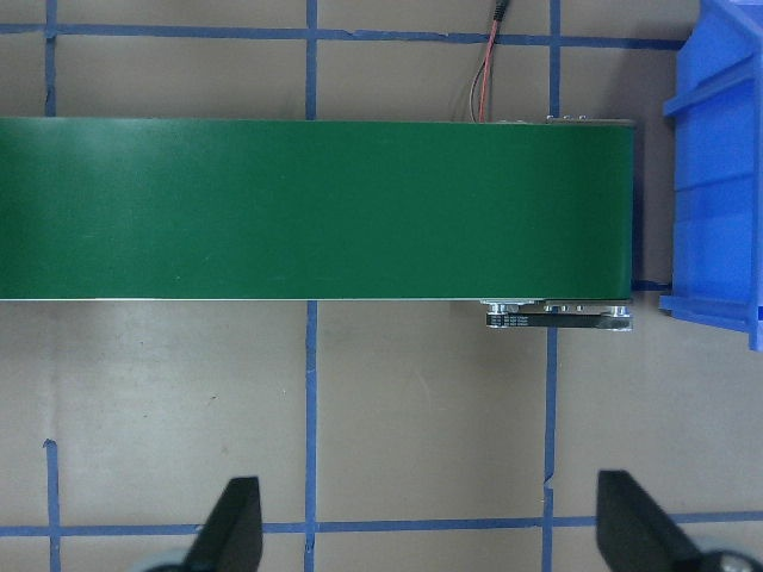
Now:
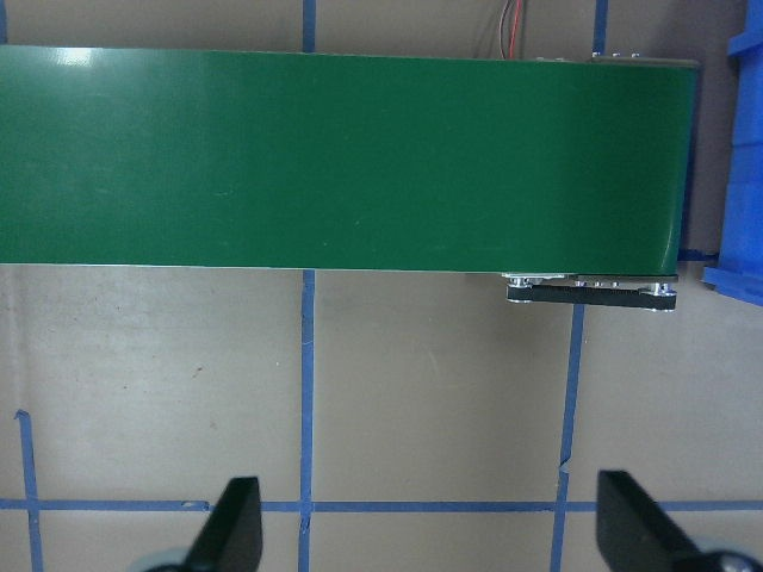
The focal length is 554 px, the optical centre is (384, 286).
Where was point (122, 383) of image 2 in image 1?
[142, 412]
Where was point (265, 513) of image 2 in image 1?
[271, 533]
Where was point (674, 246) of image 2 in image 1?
[627, 272]
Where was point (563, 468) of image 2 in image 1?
[547, 485]
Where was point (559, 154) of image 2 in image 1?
[524, 198]
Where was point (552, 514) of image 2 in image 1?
[540, 529]
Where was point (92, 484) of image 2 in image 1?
[111, 509]
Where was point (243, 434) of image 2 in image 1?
[253, 458]
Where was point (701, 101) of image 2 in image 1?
[645, 154]
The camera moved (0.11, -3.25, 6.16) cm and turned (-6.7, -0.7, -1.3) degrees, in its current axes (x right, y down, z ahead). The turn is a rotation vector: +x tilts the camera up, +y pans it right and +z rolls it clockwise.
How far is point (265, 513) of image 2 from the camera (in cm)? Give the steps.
Same point in image 1: (271, 533)
Lens distortion: small
Without the rotation = (271, 533) rotated by (6.7, 0.7, 1.3) degrees = (278, 456)
Parallax in y = 456 - 513 = -57 px
Pixels from centre = 456 - 286 = 170 px
Depth = (focal length · move down - pixels from centre · move ahead) / parallax = (554 · (-3.25) - 170 · 6.16) / (-57) = (-1800.5 - 1047.2) / (-57) = -2847.7 / (-57) = 50.0 cm
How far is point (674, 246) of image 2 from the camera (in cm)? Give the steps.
Same point in image 1: (627, 272)
Lens distortion: small
Without the rotation = (627, 272) rotated by (6.7, 0.7, 1.3) degrees = (638, 212)
Parallax in x = 638 - 674 = -36 px
Pixels from centre = 638 - 384 = 254 px
Depth = (focal length · move right - pixels from centre · move ahead) / parallax = (554 · 0.11 - 254 · 6.16) / (-36) = (60.94 - 1564.64) / (-36) = -1503.7 / (-36) = 41.8 cm
